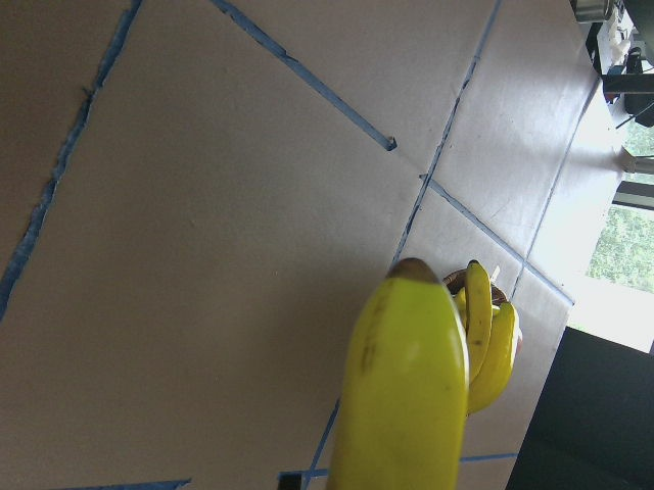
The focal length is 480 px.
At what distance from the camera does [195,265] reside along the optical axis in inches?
15.73

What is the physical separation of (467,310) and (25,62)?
21.10 inches

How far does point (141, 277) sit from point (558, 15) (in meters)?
0.756

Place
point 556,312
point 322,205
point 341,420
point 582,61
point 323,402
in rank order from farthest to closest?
1. point 556,312
2. point 582,61
3. point 323,402
4. point 322,205
5. point 341,420

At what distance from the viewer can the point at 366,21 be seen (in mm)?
470

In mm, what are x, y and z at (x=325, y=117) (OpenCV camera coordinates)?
(-2, -126, 462)

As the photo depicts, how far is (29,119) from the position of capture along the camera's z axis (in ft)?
0.956

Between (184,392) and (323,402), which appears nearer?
(184,392)

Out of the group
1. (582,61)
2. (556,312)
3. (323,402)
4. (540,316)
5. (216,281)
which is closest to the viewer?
(216,281)

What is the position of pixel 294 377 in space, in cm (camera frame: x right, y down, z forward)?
(-3.6, 14.2, 52.2)

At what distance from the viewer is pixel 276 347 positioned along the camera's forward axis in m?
0.491

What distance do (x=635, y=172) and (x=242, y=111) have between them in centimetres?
118.0

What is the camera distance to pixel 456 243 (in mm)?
700

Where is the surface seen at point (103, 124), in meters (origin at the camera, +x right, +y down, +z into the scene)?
(-0.152, -0.084, 0.322)

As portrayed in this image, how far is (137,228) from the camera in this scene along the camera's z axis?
356 mm

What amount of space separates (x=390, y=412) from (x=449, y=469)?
2.7 centimetres

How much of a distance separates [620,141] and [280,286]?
105.6 cm

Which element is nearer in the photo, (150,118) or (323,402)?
(150,118)

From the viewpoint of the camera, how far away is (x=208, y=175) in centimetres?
38.7

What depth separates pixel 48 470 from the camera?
35.2cm

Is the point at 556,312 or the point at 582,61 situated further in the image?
the point at 556,312

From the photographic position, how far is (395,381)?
14.8 centimetres

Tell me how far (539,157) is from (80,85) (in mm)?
752
